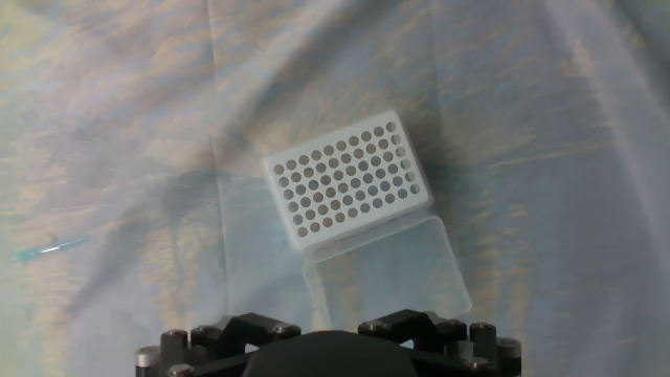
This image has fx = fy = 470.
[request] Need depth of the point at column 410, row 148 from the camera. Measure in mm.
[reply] 373 millimetres
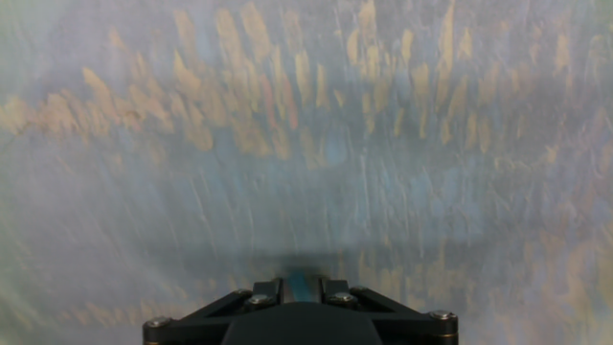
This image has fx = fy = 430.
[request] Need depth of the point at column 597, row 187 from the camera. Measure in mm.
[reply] 232 millimetres
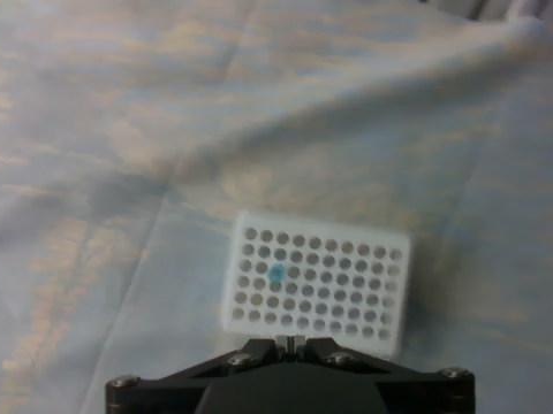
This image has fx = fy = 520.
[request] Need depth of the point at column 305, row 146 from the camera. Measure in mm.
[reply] 385 millimetres
